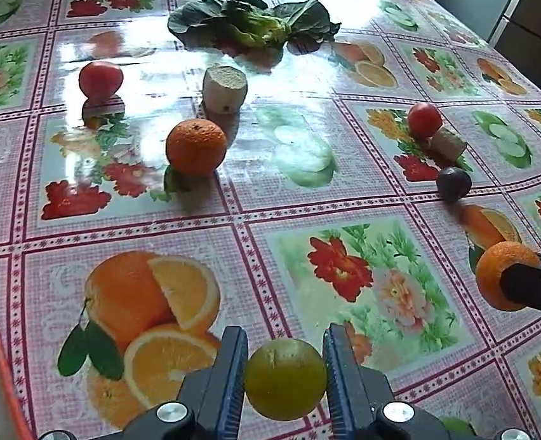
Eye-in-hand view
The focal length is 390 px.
- distance between the small round green citrus fruit near [286, 379] and the spot at [313, 355]: 11 mm
- depth of the small round green citrus fruit near [286, 379]: 102 mm
- which farther the spot at [88, 262] vs the floral oilcloth table near [367, 176]: the floral oilcloth table near [367, 176]
- farther of the spot at [145, 365] and the spot at [93, 23]: the spot at [93, 23]
- depth diff the spot at [310, 252] - the spot at [388, 409]: 141 mm
- true distance the spot at [88, 262] to the spot at [93, 23]: 265 mm
- the spot at [322, 334] depth estimate: 186 mm
- depth at the spot at [313, 355]: 107 mm
